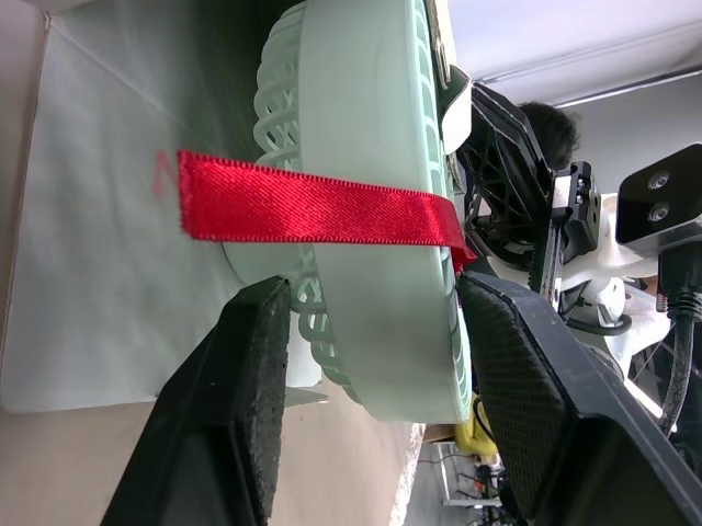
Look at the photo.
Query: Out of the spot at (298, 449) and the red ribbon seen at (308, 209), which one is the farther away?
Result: the spot at (298, 449)
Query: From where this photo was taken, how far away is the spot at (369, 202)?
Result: approx. 3.1 in
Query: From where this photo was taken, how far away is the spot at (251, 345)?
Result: approx. 3.0 in
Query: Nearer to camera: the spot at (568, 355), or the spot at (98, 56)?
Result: the spot at (568, 355)
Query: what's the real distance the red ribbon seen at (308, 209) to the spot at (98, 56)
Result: approx. 3.5 in
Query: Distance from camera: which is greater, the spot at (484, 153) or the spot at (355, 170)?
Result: the spot at (484, 153)
